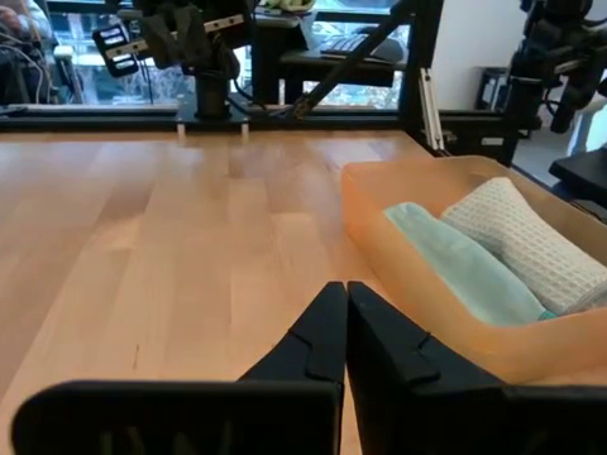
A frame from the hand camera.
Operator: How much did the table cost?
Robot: The photo can't show what the table cost.
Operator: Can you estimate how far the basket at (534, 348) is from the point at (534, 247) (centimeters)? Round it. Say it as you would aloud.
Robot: eleven centimetres
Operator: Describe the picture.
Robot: A black gripper hovers over a light wooden tabletop with an orange bin of folded cloths on the right and black robotic equipment in the background.
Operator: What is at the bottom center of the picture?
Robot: A black robot gripper
